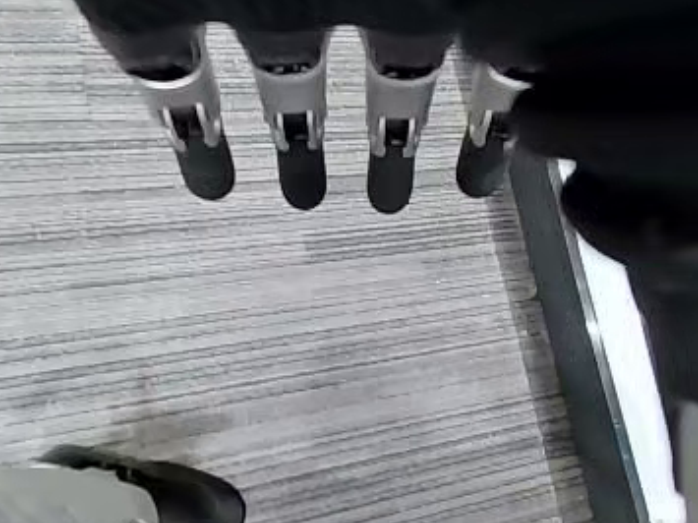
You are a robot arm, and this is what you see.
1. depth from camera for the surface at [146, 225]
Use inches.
24.8 inches.
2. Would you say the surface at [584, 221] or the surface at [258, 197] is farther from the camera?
The surface at [258, 197].
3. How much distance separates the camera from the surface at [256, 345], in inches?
24.5 inches.
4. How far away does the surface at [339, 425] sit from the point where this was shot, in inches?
24.3 inches.
